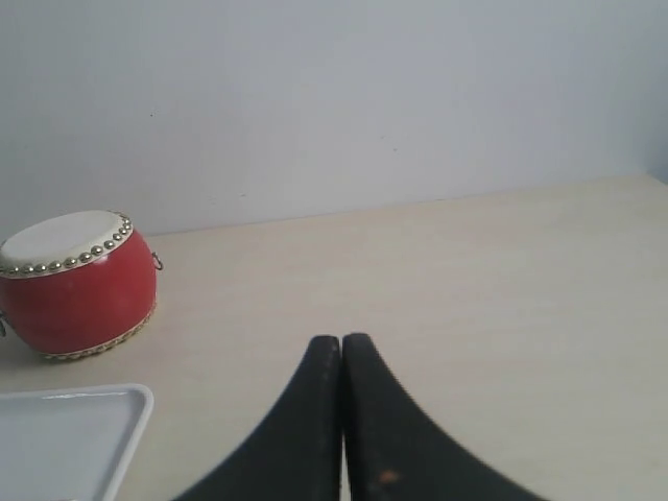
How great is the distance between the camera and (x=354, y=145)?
25.53 inches

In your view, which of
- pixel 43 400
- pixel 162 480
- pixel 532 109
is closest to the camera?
pixel 162 480

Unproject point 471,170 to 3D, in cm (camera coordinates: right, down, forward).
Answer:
(18.2, -7.9, 67.4)

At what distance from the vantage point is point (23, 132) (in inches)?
24.52

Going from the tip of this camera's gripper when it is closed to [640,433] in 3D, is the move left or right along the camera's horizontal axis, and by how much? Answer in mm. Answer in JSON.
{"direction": "right", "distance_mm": 197}

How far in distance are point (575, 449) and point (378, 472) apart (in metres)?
0.32

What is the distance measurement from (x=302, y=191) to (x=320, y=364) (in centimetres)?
58.7

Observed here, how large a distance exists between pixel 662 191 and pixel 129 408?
641mm

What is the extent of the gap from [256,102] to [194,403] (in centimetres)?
35.6

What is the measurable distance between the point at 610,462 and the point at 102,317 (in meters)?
0.41

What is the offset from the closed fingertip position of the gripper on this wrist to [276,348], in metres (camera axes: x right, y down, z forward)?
(-0.052, 0.071, 0.339)

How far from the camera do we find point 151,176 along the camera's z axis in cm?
66.0

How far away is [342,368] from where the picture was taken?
0.324 ft

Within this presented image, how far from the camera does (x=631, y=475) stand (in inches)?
12.17

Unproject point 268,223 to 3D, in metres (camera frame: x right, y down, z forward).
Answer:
(-0.086, -0.010, 0.698)

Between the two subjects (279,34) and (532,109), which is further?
(532,109)

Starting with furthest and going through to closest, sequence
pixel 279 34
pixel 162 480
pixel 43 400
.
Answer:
pixel 279 34
pixel 43 400
pixel 162 480

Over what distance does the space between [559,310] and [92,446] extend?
394mm

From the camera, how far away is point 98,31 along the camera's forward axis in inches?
22.37

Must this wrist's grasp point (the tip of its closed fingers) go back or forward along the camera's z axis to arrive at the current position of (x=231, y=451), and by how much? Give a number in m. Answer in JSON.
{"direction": "forward", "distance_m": 0.243}

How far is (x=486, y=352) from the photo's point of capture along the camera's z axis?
41.9cm

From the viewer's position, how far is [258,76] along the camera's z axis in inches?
23.63

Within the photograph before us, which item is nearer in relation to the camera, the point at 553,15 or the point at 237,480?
the point at 237,480

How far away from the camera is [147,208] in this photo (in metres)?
0.68

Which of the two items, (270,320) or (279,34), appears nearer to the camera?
(270,320)

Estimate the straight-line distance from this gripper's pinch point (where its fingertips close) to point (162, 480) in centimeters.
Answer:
28.8

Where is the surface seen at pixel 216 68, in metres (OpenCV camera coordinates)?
(-0.133, -0.187, 0.593)
